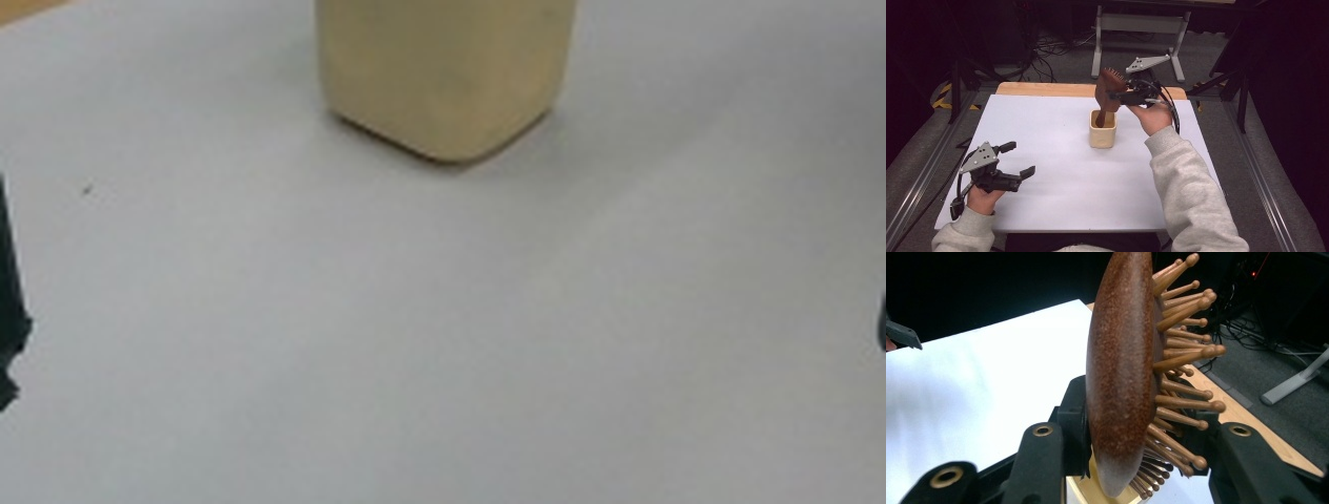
closest to cam between the point at 413,259 and the point at 562,66? the point at 413,259
Of the point at 436,349 and the point at 863,74, which is a longer way from the camera? the point at 863,74
How far does the point at 562,66 sit from the point at 99,215 (cm)? 18.7 cm
Next, the distance between the point at 554,319 and the point at 436,349. Report lengths in cm. 3.9 cm
Estimate the real-world distance between the point at 413,259 and the point at 162,102. Report lengths in cm. 14.5 cm
Is distance camera to the point at 554,319 smaller than 20 cm? no
